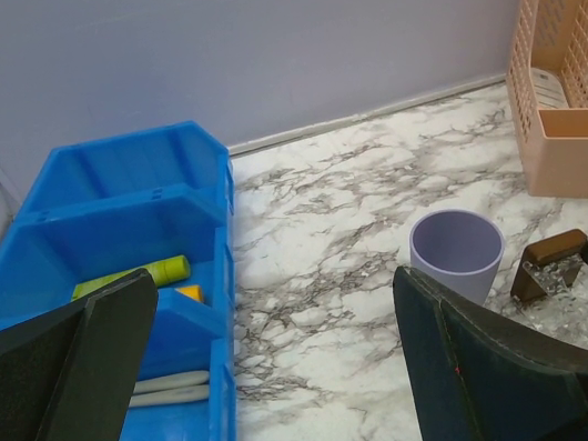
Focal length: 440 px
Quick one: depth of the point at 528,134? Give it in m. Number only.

0.566

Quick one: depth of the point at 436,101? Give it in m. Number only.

0.747

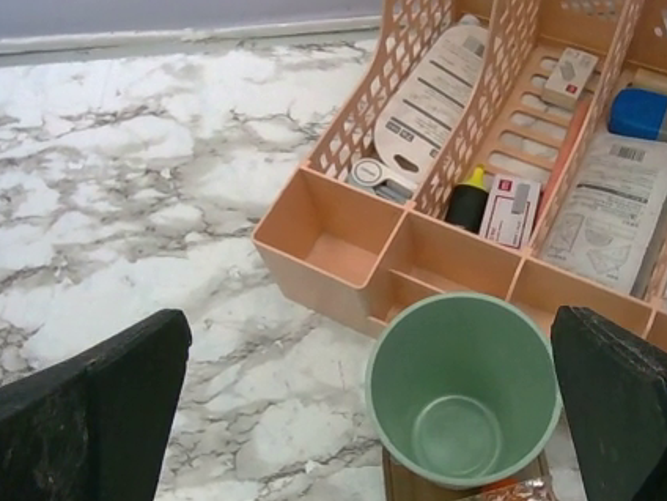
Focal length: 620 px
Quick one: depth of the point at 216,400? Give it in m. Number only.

0.447

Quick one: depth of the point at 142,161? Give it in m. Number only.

0.562

